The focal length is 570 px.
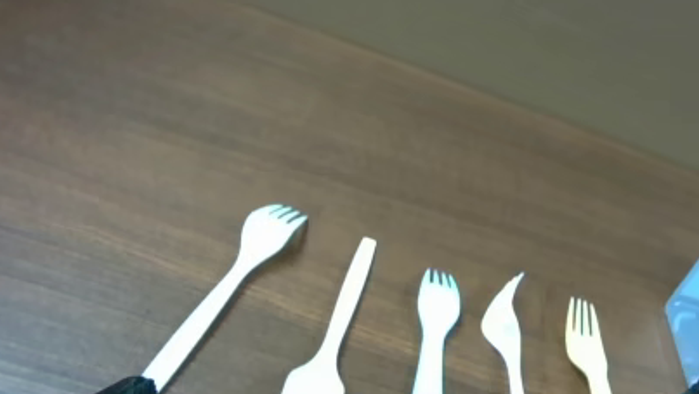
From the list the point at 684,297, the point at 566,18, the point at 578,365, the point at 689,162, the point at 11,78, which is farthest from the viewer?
the point at 689,162

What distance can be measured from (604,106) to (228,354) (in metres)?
0.48

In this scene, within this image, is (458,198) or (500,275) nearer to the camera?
(500,275)

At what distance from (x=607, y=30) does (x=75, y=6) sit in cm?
49.9

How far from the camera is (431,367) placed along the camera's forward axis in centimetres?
30.0

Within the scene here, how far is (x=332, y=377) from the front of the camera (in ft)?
0.92

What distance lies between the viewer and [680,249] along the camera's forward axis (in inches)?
17.76

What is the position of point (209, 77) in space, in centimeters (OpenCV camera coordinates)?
(-11.4, -10.0, 49.4)

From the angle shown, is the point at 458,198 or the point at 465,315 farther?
the point at 458,198

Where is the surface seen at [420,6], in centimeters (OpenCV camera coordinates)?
(7.5, -19.8, 58.4)

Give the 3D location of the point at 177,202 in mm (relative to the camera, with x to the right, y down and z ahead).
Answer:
(-103, 3, 364)

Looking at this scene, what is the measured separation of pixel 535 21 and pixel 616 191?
19.3 centimetres

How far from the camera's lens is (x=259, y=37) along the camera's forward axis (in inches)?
22.83

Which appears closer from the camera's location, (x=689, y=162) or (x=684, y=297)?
(x=684, y=297)

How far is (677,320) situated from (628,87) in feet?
0.95

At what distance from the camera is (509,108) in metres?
0.59

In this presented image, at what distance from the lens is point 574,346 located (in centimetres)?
33.0

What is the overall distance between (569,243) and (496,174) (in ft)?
0.30

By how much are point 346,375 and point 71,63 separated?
331 mm

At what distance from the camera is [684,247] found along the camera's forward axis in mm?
455

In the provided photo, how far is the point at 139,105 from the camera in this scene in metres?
0.44

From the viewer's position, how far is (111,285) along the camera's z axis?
304mm

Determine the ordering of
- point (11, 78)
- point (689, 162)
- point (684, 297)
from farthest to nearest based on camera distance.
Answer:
point (689, 162) → point (11, 78) → point (684, 297)
